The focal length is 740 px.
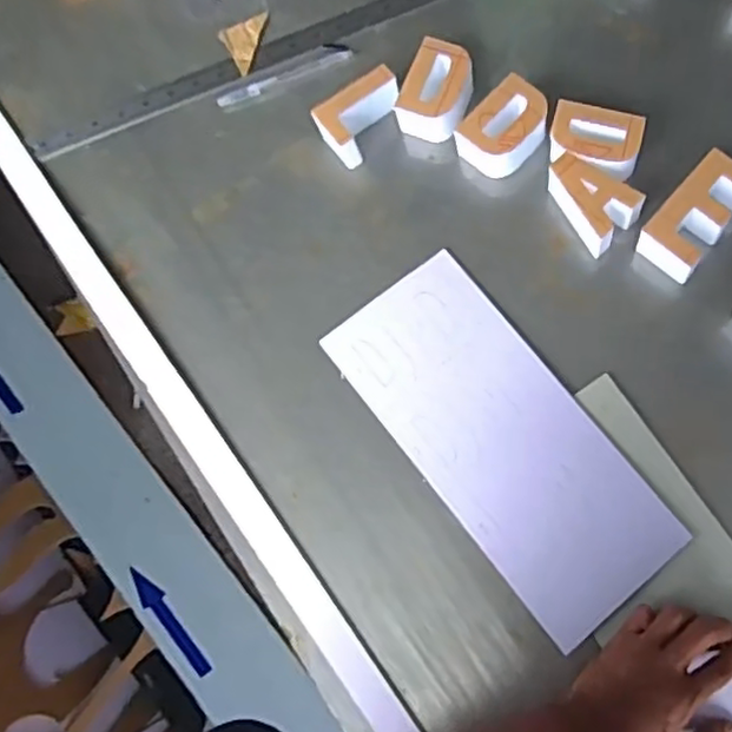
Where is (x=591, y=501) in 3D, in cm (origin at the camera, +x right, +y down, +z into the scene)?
(18.9, 11.3, 59.0)

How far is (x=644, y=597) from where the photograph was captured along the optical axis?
1.865 feet

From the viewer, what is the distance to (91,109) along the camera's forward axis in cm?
79.5

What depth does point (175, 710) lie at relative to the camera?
1314 millimetres

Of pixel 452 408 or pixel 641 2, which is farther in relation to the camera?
pixel 641 2

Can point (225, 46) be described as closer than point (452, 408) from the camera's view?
No

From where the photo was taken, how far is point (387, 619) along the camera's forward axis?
620 mm

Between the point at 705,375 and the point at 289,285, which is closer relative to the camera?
the point at 705,375

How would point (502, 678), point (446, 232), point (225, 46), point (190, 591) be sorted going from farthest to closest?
point (190, 591) > point (225, 46) > point (446, 232) > point (502, 678)

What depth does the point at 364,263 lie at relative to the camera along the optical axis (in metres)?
0.70

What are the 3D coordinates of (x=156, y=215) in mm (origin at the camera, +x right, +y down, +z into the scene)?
(-181, -142, 756)

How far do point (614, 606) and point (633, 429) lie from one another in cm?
14.6

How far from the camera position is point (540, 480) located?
0.61m

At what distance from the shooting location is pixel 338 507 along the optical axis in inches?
25.49

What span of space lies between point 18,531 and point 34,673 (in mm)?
252

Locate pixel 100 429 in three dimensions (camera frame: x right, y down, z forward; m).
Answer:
(-0.457, 0.114, 1.536)

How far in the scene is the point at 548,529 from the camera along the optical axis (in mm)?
598

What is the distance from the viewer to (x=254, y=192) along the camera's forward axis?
73.4 cm

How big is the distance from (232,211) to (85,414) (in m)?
0.93

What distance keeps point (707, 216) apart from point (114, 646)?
3.821 feet

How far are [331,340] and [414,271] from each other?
0.314 feet

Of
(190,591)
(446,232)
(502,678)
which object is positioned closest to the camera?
(502,678)

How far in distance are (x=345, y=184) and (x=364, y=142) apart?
5.3 centimetres
